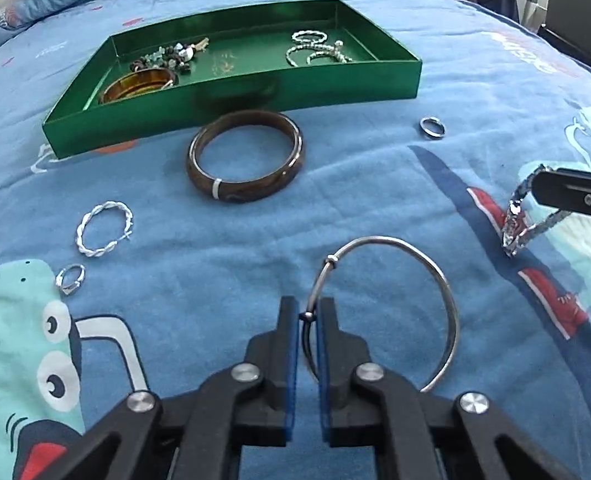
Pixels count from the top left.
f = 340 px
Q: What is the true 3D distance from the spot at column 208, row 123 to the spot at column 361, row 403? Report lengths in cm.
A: About 21.5 cm apart.
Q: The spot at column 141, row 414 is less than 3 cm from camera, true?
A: No
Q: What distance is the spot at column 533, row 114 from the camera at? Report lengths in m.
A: 0.245 m, roughly.
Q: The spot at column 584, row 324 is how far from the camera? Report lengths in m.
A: It's roughly 0.133 m from the lens.
